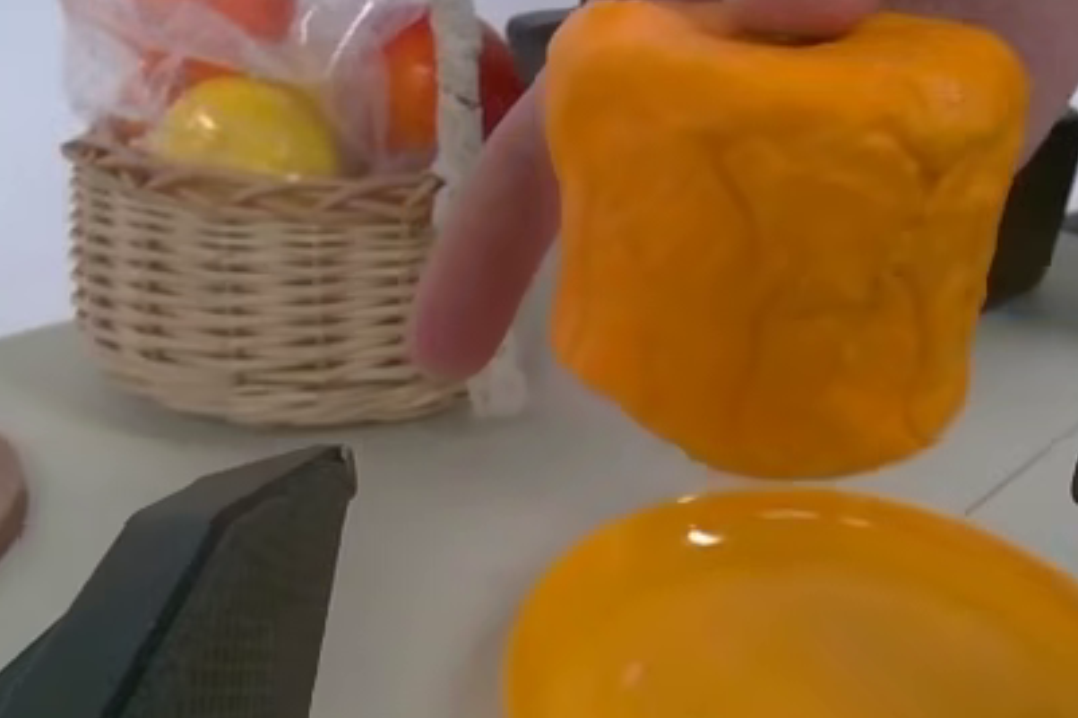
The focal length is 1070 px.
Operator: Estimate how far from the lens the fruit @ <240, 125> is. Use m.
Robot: roughly 0.395 meters
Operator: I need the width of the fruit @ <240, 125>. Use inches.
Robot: roughly 1.3 inches
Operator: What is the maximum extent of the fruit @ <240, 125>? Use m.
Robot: roughly 0.058 meters
